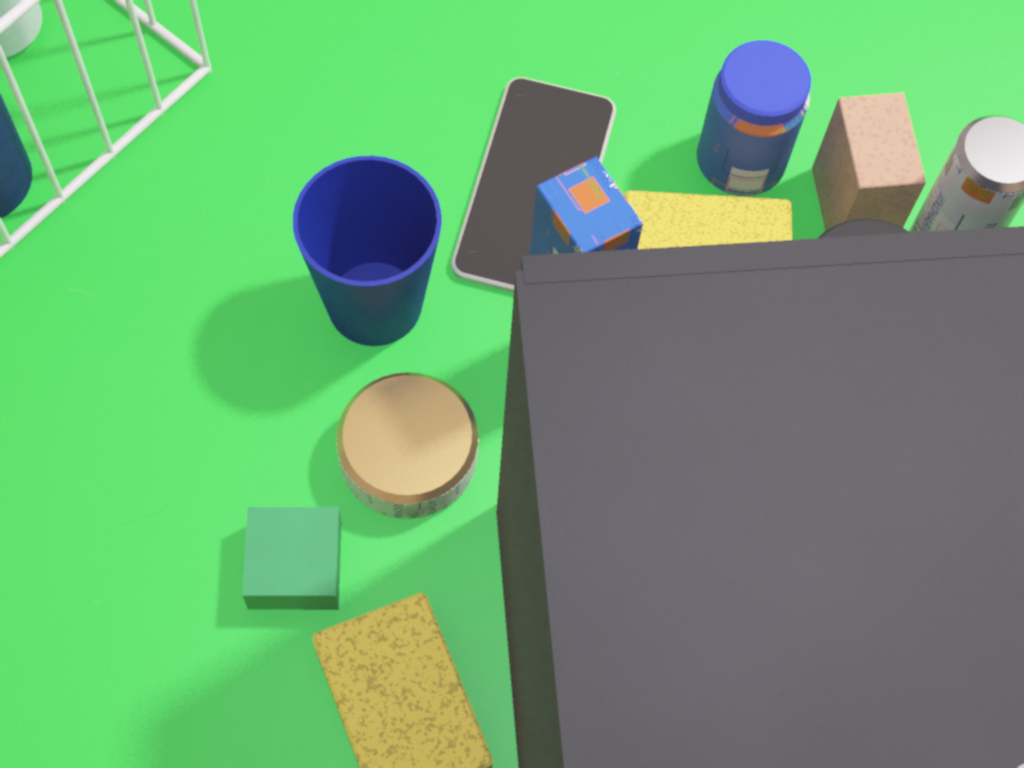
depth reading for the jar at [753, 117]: 101.3 cm
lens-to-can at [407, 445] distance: 98.2 cm
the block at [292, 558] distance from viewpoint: 95.7 cm
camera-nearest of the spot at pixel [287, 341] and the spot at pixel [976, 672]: the spot at pixel [976, 672]
